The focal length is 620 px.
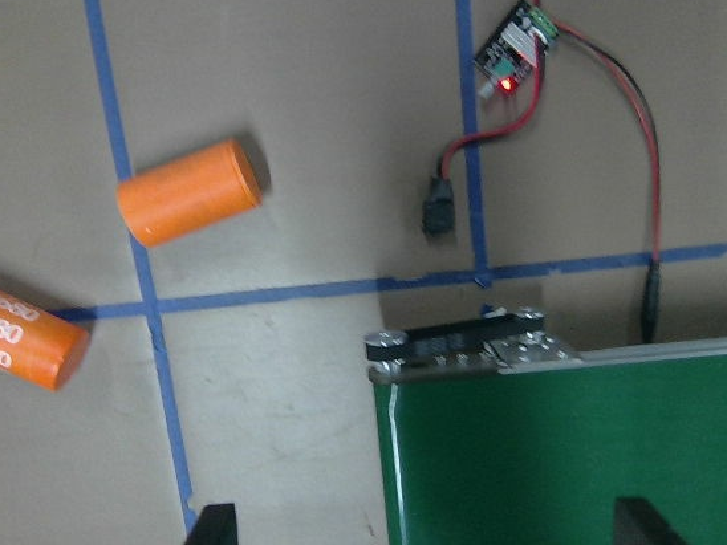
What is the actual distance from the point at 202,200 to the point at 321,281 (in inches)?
3.99

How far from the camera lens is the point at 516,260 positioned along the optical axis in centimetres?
43.9

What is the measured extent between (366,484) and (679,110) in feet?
1.16

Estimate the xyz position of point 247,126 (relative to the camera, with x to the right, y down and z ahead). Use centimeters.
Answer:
(-7.8, -9.8, 41.9)

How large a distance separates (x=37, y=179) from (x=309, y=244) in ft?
0.62

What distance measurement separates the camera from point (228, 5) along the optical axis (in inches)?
15.91

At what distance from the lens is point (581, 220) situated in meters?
0.43

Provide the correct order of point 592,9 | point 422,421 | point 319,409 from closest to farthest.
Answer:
point 422,421
point 592,9
point 319,409

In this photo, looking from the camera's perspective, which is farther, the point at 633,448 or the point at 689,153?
the point at 689,153

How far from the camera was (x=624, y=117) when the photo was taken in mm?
423

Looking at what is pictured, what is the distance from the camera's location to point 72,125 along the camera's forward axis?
1.366 ft

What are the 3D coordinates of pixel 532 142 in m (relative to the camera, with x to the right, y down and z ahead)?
(0.116, -0.089, 0.424)

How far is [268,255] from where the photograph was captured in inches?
17.16

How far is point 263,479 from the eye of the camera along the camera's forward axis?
0.47 meters

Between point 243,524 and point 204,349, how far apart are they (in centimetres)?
14.4

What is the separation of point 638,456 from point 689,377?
6.0cm

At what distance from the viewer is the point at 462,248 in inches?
17.20

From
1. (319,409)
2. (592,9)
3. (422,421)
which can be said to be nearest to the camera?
(422,421)

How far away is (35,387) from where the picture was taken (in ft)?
1.48

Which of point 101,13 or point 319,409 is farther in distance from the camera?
point 319,409

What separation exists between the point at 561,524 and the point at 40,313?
1.230ft

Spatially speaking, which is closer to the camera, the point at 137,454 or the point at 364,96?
the point at 364,96

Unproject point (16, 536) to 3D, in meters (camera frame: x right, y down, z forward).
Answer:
(-0.268, 0.204, 0.471)
